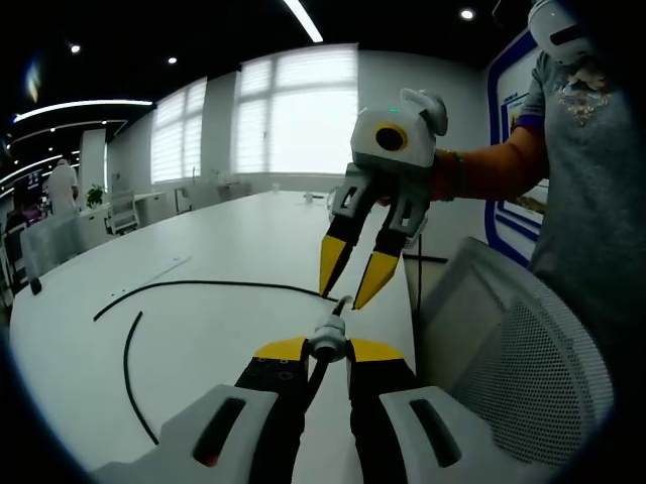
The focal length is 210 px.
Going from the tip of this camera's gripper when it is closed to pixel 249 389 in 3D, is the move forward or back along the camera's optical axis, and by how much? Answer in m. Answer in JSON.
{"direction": "back", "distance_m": 0.055}

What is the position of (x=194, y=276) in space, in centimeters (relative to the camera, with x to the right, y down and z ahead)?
(-31.7, 7.8, 43.7)

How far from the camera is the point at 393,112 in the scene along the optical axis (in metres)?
0.141

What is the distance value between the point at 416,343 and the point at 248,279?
362 millimetres

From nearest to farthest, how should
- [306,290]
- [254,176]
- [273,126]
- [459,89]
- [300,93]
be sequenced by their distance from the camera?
[306,290] → [459,89] → [300,93] → [273,126] → [254,176]

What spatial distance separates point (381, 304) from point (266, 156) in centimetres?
280.8

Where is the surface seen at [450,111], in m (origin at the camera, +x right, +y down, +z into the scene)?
(1.419, -1.527, 1.804)

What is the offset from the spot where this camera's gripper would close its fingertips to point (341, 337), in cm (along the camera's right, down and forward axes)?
(0.5, -0.6, -0.3)

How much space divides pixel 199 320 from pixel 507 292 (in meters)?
0.460

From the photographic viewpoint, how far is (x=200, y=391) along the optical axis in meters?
0.178

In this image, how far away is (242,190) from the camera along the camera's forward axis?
2.692m

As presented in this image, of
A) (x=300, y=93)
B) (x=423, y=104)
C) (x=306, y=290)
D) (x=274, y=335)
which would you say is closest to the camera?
(x=423, y=104)

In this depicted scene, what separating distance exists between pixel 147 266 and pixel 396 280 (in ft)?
2.196

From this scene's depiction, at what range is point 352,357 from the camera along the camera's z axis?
0.090 metres

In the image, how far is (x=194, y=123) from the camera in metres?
2.883

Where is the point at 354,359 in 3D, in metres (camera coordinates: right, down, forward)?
(0.013, 0.053, 0.087)

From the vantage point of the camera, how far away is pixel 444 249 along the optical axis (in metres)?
2.318

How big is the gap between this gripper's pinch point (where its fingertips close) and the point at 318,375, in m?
0.023

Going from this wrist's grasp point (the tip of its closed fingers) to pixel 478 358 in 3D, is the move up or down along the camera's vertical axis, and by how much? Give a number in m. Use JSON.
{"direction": "down", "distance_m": 0.074}

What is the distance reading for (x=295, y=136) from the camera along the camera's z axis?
2.490 m

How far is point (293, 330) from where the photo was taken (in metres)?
0.311

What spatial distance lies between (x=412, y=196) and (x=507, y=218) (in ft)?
6.914

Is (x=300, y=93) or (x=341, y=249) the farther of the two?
(x=300, y=93)

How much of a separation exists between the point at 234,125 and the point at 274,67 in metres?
1.076

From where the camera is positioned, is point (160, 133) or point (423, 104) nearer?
point (423, 104)

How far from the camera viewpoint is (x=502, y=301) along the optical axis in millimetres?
191
